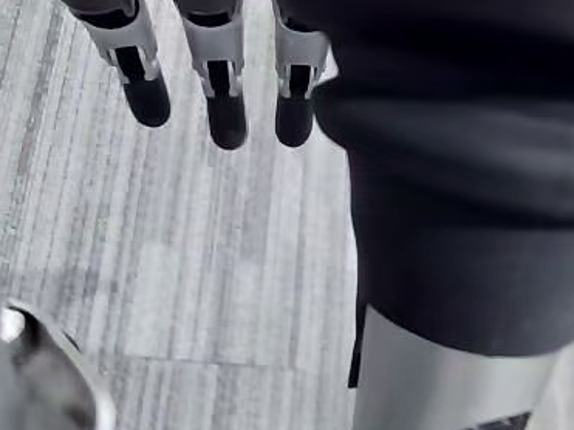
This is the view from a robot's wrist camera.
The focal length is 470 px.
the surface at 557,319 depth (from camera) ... 6.1 centimeters
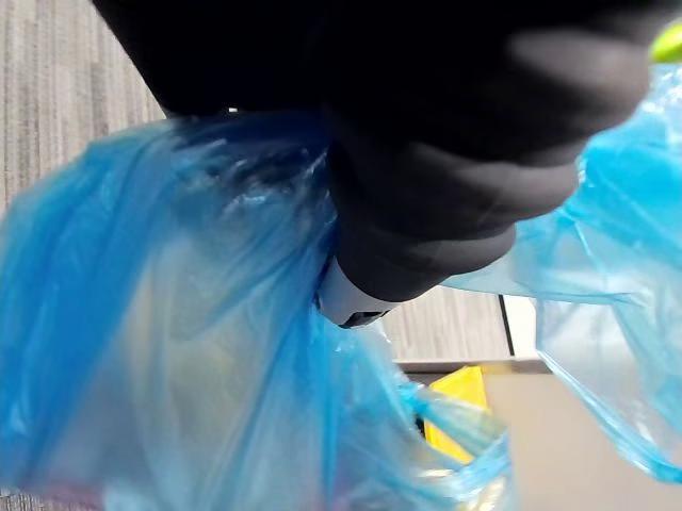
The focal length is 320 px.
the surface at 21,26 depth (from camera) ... 50.5 centimeters
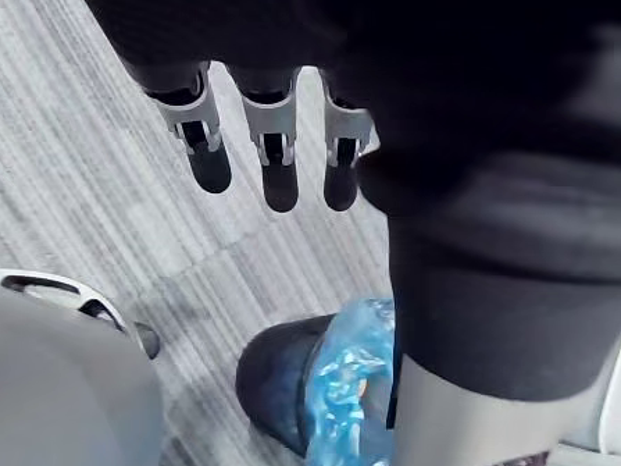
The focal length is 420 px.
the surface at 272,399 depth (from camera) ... 50.1 centimeters
